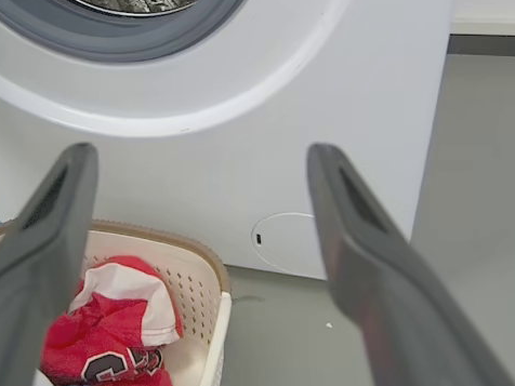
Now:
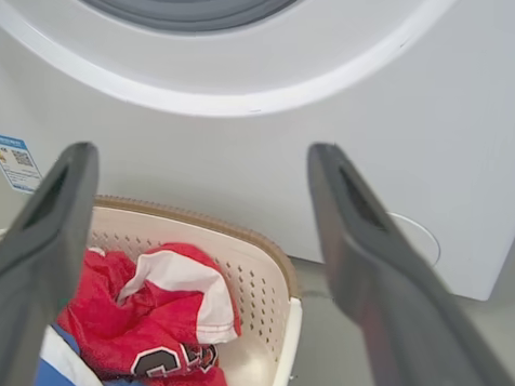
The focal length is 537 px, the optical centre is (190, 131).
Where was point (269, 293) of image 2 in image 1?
[207, 296]
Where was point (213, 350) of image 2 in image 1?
[158, 354]
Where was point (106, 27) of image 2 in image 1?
[49, 61]
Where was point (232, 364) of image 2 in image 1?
[176, 366]
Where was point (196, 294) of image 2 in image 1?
[140, 302]
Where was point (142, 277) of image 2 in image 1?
[90, 290]
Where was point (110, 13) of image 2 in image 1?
[52, 49]
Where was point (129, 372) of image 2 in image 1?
[80, 377]
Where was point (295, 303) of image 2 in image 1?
[226, 296]
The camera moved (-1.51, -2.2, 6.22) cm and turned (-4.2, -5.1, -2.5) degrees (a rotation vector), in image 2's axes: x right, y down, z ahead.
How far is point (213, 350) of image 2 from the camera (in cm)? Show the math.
Match in image 1: (158, 354)
Lens distortion: small
Without the rotation = (158, 354) rotated by (4.2, 5.1, 2.5) degrees = (197, 308)
Parallax in y = 308 - 350 = -42 px
Pixels from centre = 308 - 131 = 177 px
Depth = (focal length * move down - pixels from centre * move ahead) / parallax = (537 * (-2.2) - 177 * 6.22) / (-42) = (-1181.4 - 1100.94) / (-42) = -2282.34 / (-42) = 54.3 cm
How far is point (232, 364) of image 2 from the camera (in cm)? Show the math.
Match in image 1: (176, 366)
Lens distortion: small
Without the rotation = (176, 366) rotated by (4.2, 5.1, 2.5) degrees = (214, 321)
Parallax in y = 321 - 364 = -43 px
Pixels from centre = 321 - 131 = 190 px
Depth = (focal length * move down - pixels from centre * move ahead) / parallax = (537 * (-2.2) - 190 * 6.22) / (-43) = (-1181.4 - 1181.8) / (-43) = -2363.2 / (-43) = 55.0 cm
